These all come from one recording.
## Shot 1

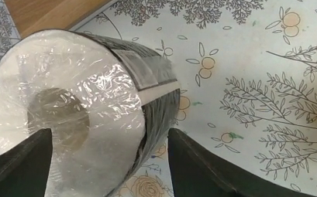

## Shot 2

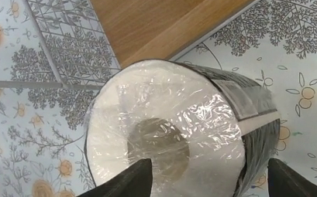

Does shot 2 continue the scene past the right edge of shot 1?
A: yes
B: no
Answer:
B: no
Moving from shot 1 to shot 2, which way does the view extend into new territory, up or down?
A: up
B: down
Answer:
A: up
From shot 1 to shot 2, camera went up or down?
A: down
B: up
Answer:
B: up
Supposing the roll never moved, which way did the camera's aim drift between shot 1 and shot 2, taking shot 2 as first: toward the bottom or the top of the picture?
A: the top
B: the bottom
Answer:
B: the bottom
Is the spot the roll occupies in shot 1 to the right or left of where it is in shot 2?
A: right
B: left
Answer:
B: left
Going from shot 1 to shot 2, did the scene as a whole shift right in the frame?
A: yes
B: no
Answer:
A: yes
